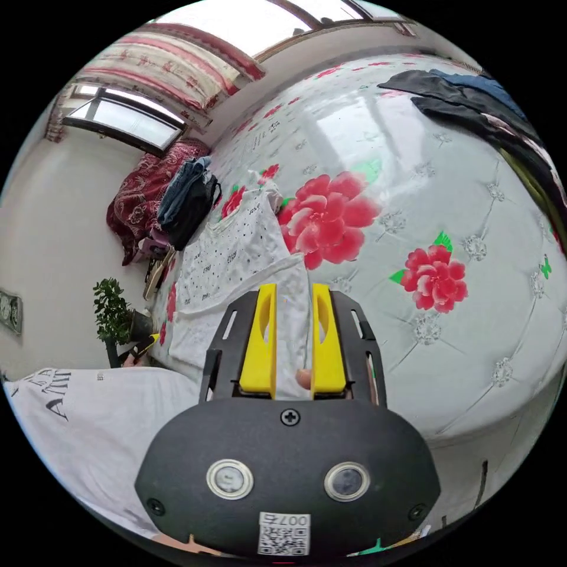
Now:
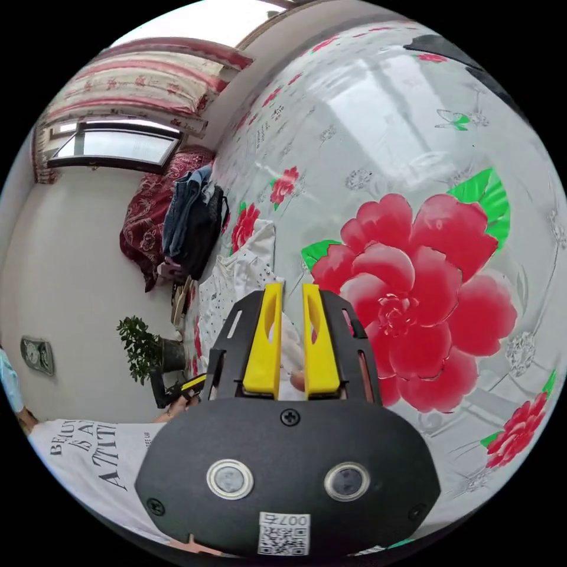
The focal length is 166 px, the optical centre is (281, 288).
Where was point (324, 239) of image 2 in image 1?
[286, 198]
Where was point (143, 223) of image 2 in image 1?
[135, 197]
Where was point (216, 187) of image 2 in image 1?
[212, 175]
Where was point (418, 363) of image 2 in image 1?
[329, 237]
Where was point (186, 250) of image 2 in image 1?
[177, 221]
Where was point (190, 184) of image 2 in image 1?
[196, 166]
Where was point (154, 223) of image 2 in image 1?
[146, 199]
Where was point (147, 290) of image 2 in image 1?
[124, 264]
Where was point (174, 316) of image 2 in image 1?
[147, 289]
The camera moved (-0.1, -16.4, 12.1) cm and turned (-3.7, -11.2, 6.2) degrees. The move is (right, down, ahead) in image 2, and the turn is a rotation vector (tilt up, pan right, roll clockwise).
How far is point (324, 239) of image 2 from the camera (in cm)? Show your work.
Same point in image 1: (286, 198)
Lens distortion: too large to triangulate
Depth ≈ 19.6 cm
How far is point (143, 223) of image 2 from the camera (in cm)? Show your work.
Same point in image 1: (135, 197)
Lens distortion: too large to triangulate
Depth ≈ 88.5 cm
